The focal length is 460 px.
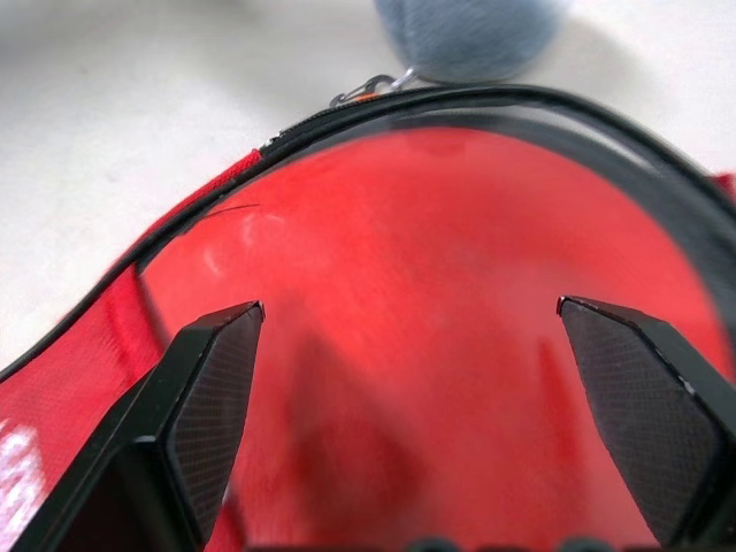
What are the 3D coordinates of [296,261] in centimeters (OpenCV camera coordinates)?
(-1.9, -0.4, 13.0)

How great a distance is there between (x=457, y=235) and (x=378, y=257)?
2.4cm

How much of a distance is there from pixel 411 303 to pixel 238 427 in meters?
0.06

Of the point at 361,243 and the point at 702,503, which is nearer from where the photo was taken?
the point at 702,503

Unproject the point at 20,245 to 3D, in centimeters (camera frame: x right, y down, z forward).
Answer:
(-12.1, -1.1, 15.9)

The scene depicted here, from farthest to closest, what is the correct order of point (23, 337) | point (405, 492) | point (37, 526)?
point (23, 337) → point (405, 492) → point (37, 526)

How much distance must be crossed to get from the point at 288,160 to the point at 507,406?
0.10 metres

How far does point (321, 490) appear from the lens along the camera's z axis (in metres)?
0.10

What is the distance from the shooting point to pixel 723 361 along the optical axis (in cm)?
11.3

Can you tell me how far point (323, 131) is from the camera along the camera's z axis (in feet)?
0.52

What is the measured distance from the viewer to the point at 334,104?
7.12 inches

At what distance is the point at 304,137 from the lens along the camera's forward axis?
154 mm

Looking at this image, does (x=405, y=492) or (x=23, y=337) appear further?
(x=23, y=337)

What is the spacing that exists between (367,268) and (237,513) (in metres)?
0.07

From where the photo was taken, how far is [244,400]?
0.09 m

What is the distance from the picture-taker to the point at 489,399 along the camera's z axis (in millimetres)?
110

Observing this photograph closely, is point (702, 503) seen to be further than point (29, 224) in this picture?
No

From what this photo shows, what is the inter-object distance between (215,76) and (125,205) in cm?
6.9

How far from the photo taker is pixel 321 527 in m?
0.10

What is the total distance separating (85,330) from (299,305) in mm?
61

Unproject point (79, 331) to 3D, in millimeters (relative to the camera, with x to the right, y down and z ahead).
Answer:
(-80, 16, 128)

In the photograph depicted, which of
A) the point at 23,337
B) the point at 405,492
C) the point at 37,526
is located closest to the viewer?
the point at 37,526

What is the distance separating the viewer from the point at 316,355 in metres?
0.12
